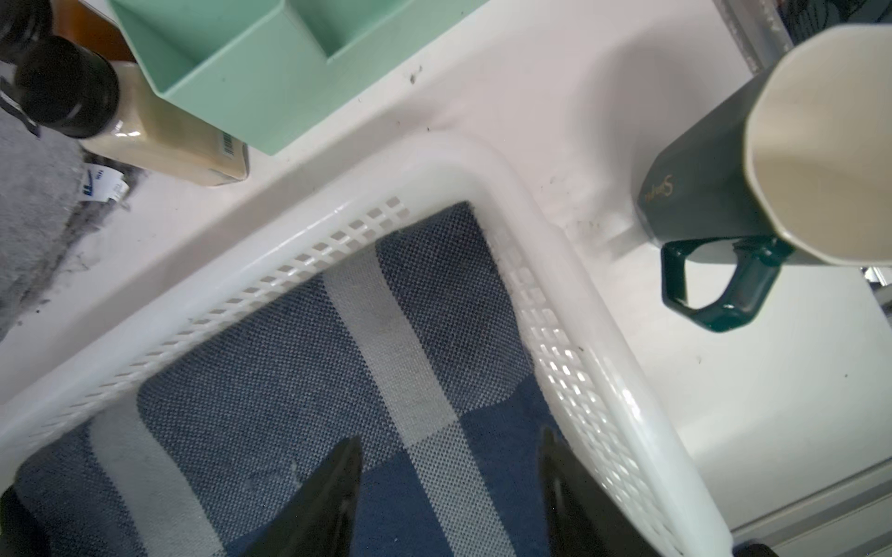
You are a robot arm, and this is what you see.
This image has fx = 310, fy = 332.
- the cloth at [385, 354] lateral side relative to the gripper: left
- jaw tips to the cloth at [385, 354] forward along the tool axis (centimetres): 7
